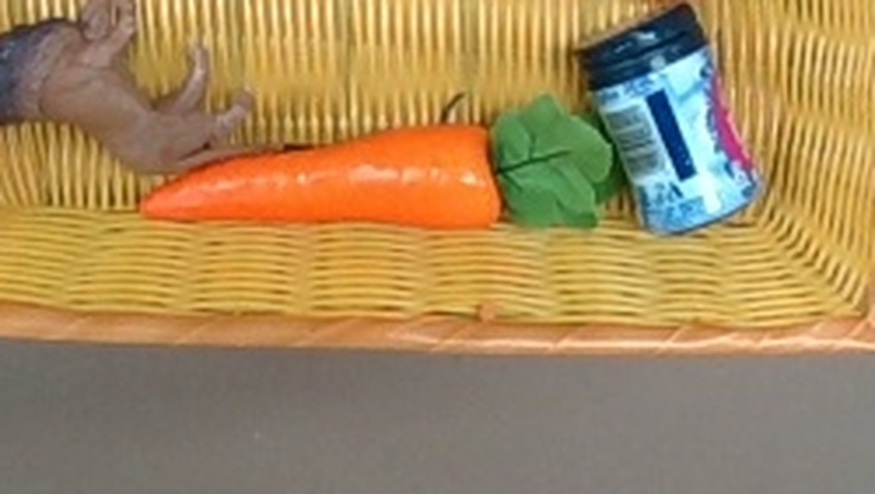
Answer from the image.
Question: Planning a pinch grasp on the small can: how wide is it, in metres?
Answer: 0.041

Question: What's the overall length of the small can, in metres?
Answer: 0.077

